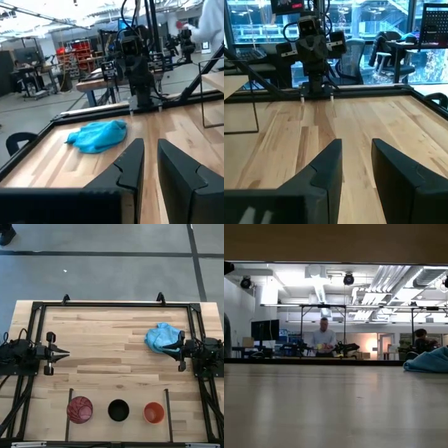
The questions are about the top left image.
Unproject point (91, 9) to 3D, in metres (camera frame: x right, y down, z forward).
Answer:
(-0.476, -2.403, 4.813)

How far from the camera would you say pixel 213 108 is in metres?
0.647

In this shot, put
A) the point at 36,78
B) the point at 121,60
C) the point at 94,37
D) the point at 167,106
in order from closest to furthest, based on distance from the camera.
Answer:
1. the point at 121,60
2. the point at 167,106
3. the point at 94,37
4. the point at 36,78

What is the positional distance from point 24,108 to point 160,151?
17.438 feet

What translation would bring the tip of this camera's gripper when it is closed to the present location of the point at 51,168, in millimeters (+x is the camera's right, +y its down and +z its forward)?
(-168, 118, 404)

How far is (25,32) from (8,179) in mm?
5345

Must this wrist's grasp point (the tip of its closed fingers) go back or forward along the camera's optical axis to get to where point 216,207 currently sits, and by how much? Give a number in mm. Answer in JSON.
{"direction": "back", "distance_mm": 64}

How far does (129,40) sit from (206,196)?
0.602m

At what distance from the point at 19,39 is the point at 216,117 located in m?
5.553

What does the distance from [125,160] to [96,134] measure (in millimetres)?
498

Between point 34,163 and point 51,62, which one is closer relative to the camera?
point 34,163

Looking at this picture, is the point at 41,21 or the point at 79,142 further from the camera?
the point at 41,21

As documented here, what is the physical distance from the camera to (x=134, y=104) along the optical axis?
777 mm

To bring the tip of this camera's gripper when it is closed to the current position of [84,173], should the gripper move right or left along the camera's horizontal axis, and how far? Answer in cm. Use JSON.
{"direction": "left", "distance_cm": 8.2}

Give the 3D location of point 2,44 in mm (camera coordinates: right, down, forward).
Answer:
(-2646, -1642, 5211)

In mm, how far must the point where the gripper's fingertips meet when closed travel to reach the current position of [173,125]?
508

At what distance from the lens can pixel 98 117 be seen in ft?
2.618

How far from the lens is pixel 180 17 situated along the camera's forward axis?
4.238 metres

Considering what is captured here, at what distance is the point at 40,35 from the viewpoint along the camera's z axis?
5.131 metres

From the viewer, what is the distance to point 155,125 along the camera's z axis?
2.026 ft

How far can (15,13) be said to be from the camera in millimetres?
4913

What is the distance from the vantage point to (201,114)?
0.619 m

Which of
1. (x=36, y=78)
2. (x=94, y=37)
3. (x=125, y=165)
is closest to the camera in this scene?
(x=125, y=165)

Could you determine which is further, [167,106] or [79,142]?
[167,106]

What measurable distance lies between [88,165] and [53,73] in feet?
17.238

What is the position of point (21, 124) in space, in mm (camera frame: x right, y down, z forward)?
(-1630, 233, 3860)

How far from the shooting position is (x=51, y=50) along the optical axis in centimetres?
535.9
